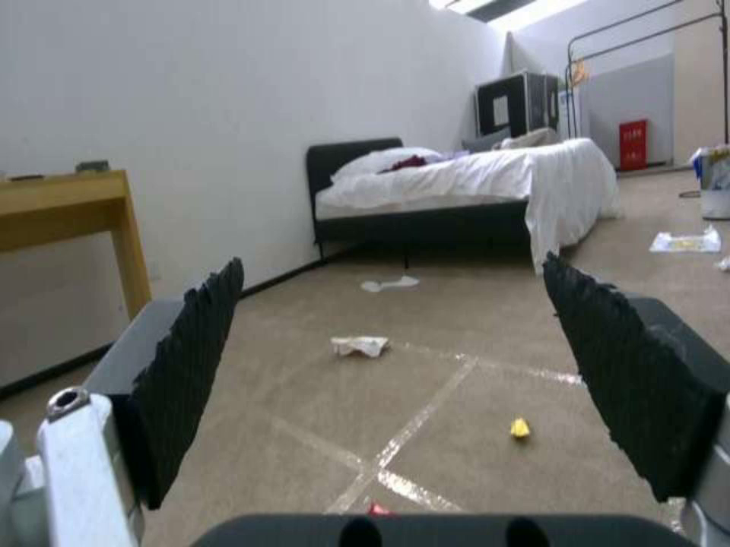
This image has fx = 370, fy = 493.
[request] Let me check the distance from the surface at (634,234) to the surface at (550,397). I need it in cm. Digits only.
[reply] 184.0
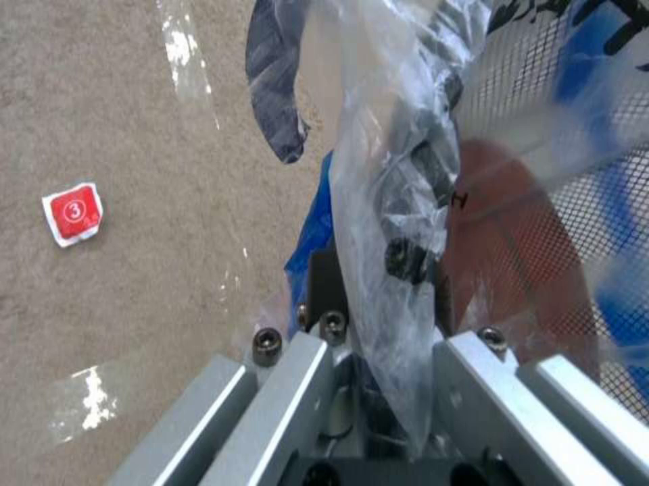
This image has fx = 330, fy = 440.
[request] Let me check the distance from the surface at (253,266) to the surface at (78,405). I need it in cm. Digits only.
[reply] 19.4
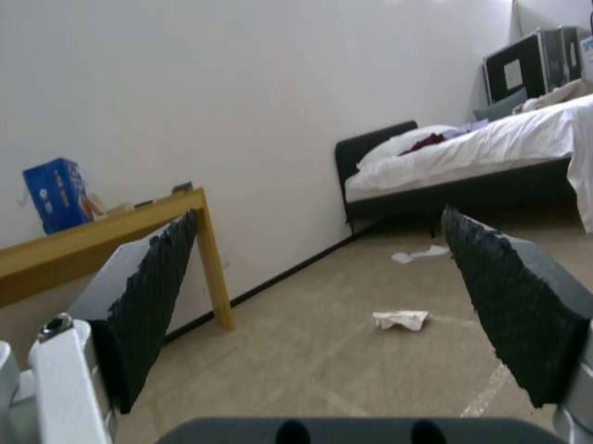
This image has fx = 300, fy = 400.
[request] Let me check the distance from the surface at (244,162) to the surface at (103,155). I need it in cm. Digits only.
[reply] 105.0
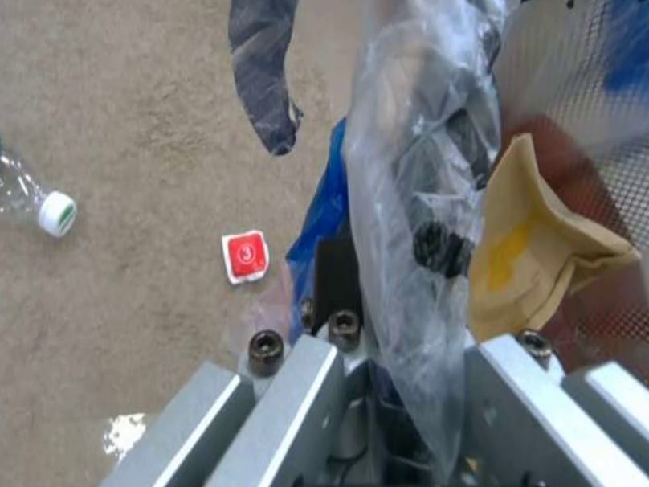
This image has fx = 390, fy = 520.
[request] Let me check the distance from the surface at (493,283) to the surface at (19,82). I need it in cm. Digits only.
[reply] 53.4
